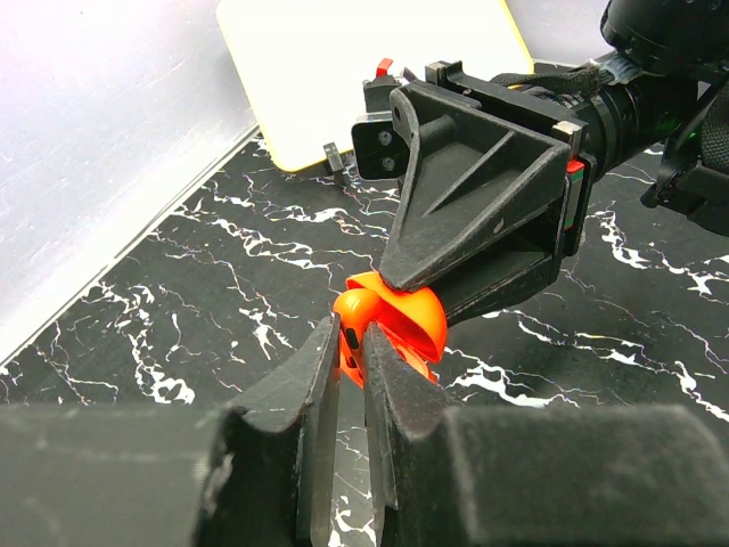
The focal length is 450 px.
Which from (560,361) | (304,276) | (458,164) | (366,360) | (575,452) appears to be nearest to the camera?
(575,452)

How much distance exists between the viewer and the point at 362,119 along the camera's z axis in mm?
271

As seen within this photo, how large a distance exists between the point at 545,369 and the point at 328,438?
0.254m

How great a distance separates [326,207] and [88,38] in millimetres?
280

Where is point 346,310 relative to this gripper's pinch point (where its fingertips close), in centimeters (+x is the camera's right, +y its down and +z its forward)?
(-0.1, -0.7, 0.1)

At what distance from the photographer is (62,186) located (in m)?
0.449

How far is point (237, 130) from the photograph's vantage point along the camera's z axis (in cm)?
59.2

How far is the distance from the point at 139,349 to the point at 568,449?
1.419 feet

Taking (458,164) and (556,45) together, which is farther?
(556,45)

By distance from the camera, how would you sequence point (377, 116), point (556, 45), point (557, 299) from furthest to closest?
point (556, 45) → point (557, 299) → point (377, 116)

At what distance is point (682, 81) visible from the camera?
0.220 meters

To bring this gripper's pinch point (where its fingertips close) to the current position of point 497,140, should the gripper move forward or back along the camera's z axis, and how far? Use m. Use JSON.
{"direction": "forward", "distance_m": 0.032}

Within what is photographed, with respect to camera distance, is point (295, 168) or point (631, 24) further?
point (295, 168)

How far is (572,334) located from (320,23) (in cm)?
40.5

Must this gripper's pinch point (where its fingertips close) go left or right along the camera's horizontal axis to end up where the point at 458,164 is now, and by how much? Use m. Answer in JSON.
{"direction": "right", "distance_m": 0.045}

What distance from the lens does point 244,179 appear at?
0.520 metres

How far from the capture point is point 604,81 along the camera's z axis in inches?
8.06

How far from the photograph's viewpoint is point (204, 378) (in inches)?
14.62

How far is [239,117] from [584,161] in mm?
515

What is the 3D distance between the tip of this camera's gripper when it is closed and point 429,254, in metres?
0.039

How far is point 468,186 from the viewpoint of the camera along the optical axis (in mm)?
174

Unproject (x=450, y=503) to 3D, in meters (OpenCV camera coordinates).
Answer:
(0.006, 0.015, 0.030)

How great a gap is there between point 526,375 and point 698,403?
0.343ft

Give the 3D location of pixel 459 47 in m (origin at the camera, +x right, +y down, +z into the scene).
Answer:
(0.112, -0.248, 0.480)

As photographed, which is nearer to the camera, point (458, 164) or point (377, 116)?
point (458, 164)

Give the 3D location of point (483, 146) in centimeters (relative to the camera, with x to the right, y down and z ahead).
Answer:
(5.4, -5.5, 19.0)

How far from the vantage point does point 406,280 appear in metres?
0.149
